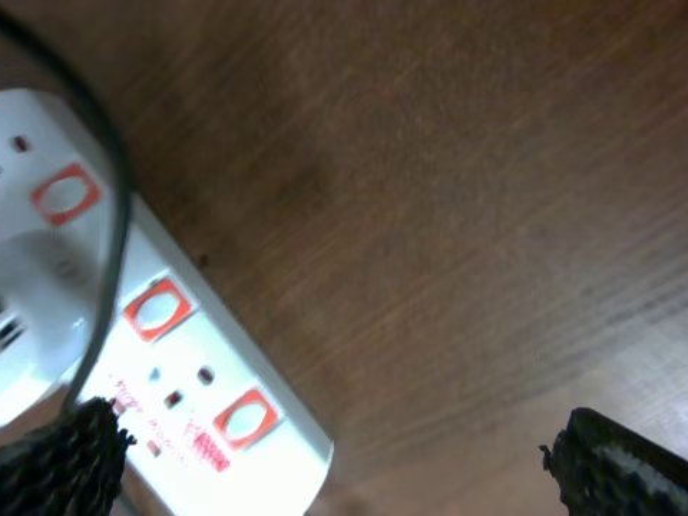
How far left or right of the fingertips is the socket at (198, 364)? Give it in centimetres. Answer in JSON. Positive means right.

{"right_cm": -5.6}

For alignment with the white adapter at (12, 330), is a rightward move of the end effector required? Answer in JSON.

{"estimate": false}

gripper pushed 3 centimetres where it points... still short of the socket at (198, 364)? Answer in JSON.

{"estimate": true}

